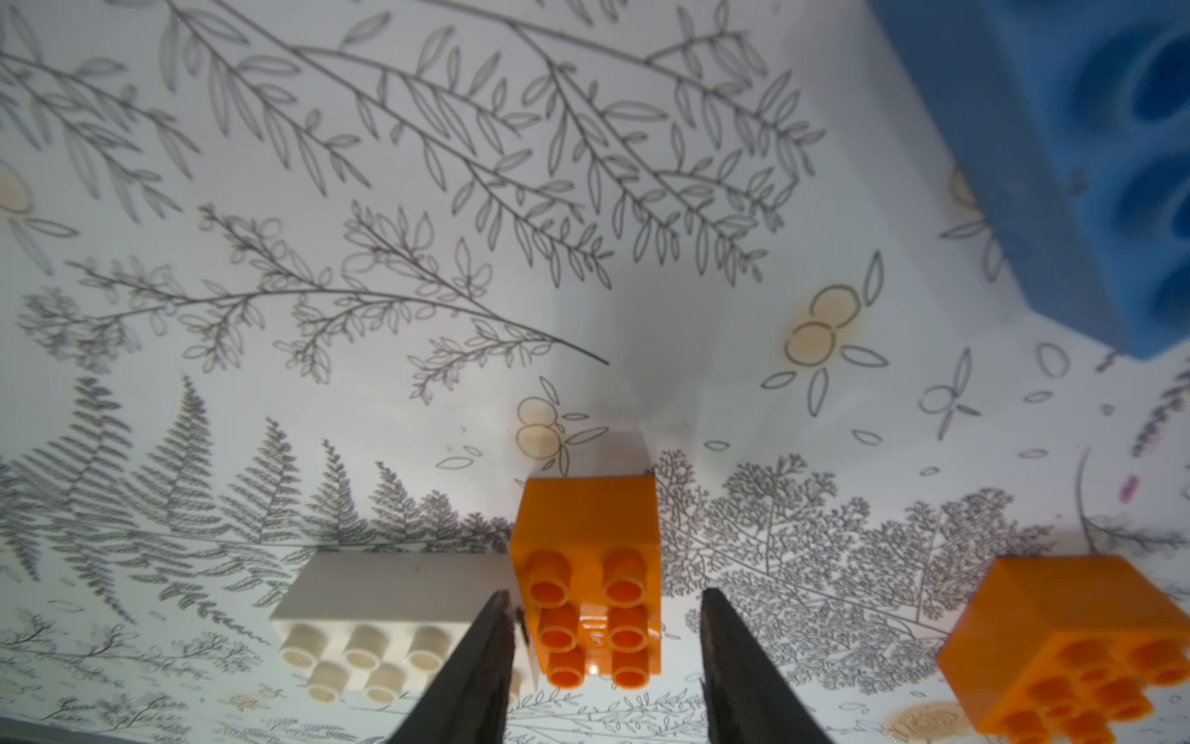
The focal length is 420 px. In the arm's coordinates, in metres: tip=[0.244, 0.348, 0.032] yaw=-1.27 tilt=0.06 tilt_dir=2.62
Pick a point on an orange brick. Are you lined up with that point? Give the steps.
Orange brick: at (588, 579)
Going straight down, the gripper lands at: (603, 612)
Offset right in the picture ≈ -0.002 m
Offset up in the picture ≈ 0.012 m
Picture right, in the arm's axes = (cos(yaw), sin(yaw)) = (cos(-1.27), sin(-1.27)) = (0.296, -0.955)
Picture up, in the arm's axes = (-sin(yaw), cos(yaw)) = (0.955, 0.296)
Move = offset right · picture right + offset up · picture up = -0.002 · (0.296, -0.955) + 0.012 · (0.955, 0.296) = (0.011, 0.005) m
Goal = tip + move = (0.244, 0.348) + (0.011, 0.005) = (0.255, 0.353) m
Length of the move = √(0.011² + 0.005²) = 0.012 m
Lined up (within 0.02 m)? 0.012 < 0.02, so yes
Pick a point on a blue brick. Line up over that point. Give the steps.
Blue brick: at (1063, 162)
Going straight down, the gripper lands at: (603, 612)
Offset right in the picture ≈ 0.056 m
Offset up in the picture ≈ 0.087 m
Picture right, in the arm's axes = (cos(yaw), sin(yaw)) = (cos(-1.27), sin(-1.27)) = (0.296, -0.955)
Picture up, in the arm's axes = (-sin(yaw), cos(yaw)) = (0.955, 0.296)
Move = offset right · picture right + offset up · picture up = 0.056 · (0.296, -0.955) + 0.087 · (0.955, 0.296) = (0.100, -0.028) m
Goal = tip + move = (0.244, 0.348) + (0.100, -0.028) = (0.344, 0.320) m
Length of the move = √(0.100² + (-0.028)²) = 0.104 m
Lined up already (within 0.02 m)? 0.104 ≥ 0.02, so no
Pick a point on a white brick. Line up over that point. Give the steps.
White brick: at (392, 612)
Going straight down, the gripper lands at: (603, 612)
Offset right in the picture ≈ -0.052 m
Offset up in the picture ≈ -0.007 m
Picture right, in the arm's axes = (cos(yaw), sin(yaw)) = (cos(-1.27), sin(-1.27)) = (0.296, -0.955)
Picture up, in the arm's axes = (-sin(yaw), cos(yaw)) = (0.955, 0.296)
Move = offset right · picture right + offset up · picture up = -0.052 · (0.296, -0.955) + (-0.007) · (0.955, 0.296) = (-0.022, 0.048) m
Goal = tip + move = (0.244, 0.348) + (-0.022, 0.048) = (0.222, 0.396) m
Length of the move = √((-0.022)² + 0.048²) = 0.053 m
Lined up already (within 0.02 m)? 0.053 ≥ 0.02, so no
